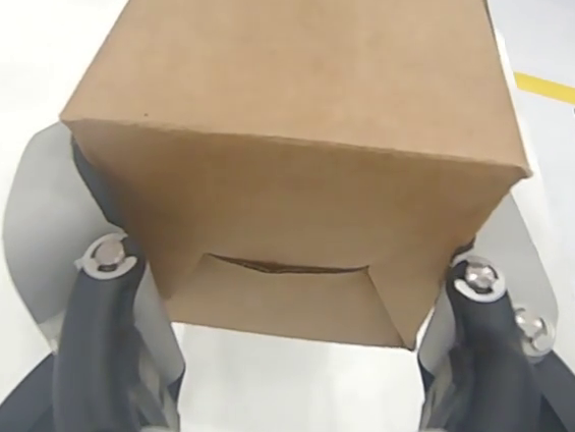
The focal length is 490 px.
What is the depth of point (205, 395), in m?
0.269
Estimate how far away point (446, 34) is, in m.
0.104
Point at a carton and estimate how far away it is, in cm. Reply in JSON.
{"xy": [296, 88], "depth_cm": 8.9}
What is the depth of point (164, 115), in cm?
8.2
